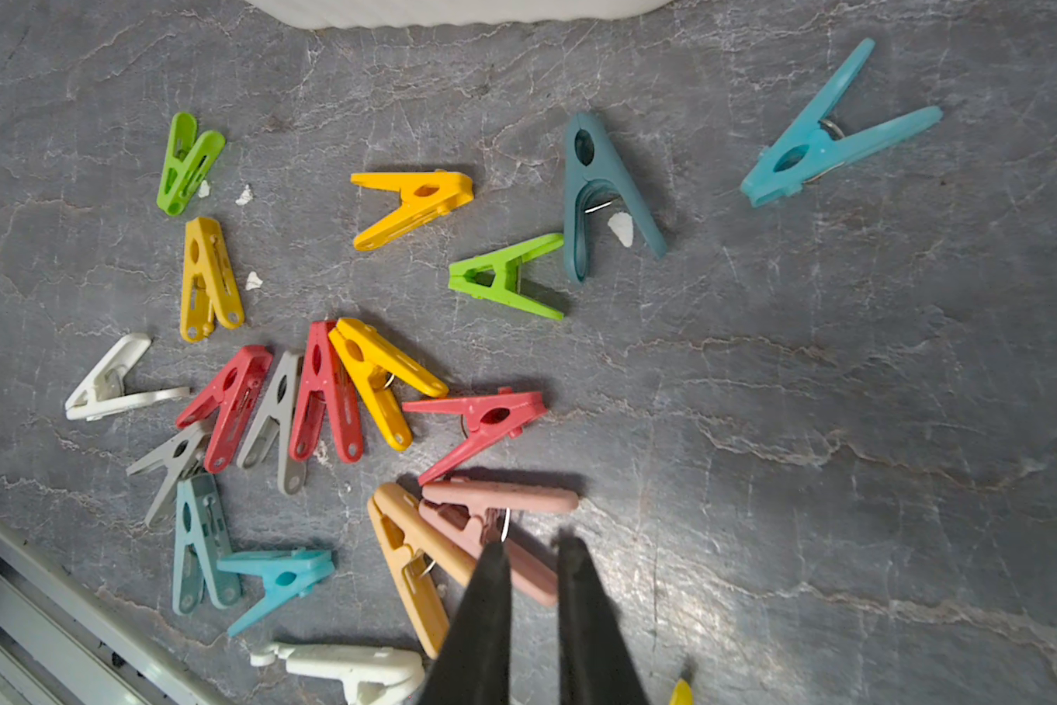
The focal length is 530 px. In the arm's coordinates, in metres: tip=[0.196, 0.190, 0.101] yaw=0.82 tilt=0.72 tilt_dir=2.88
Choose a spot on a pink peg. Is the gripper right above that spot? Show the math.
Pink peg: pixel (493, 498)
Where the gripper would land: (628, 478)
Gap right in the picture ≈ -0.043 m
Gap up in the picture ≈ -0.008 m
Picture right, in the arm's axes = (cos(yaw), sin(yaw)) = (cos(0.82), sin(0.82)) = (0.682, 0.731)
Picture up, in the arm's axes = (-sin(yaw), cos(yaw)) = (-0.731, 0.682)
Move = gap right * picture right + gap up * picture up = -0.043 * (0.682, 0.731) + (-0.008) * (-0.731, 0.682) = (-0.023, -0.037) m
New position = tip + move = (0.196, 0.190) + (-0.023, -0.037) = (0.173, 0.153) m
Length of the move = sqrt((-0.023)^2 + (-0.037)^2) = 0.044 m
Lined up (within 0.02 m)? 0.044 >= 0.02, so no
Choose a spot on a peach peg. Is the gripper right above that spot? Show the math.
Peach peg: pixel (411, 550)
Where the gripper would land: (628, 478)
Gap right in the picture ≈ -0.076 m
Gap up in the picture ≈ -0.029 m
Picture right, in the arm's axes = (cos(yaw), sin(yaw)) = (cos(0.82), sin(0.82)) = (0.682, 0.731)
Picture up, in the arm's axes = (-sin(yaw), cos(yaw)) = (-0.731, 0.682)
Move = gap right * picture right + gap up * picture up = -0.076 * (0.682, 0.731) + (-0.029) * (-0.731, 0.682) = (-0.031, -0.075) m
New position = tip + move = (0.196, 0.190) + (-0.031, -0.075) = (0.165, 0.115) m
Length of the move = sqrt((-0.031)^2 + (-0.075)^2) = 0.081 m
Lined up (within 0.02 m)? 0.081 >= 0.02, so no
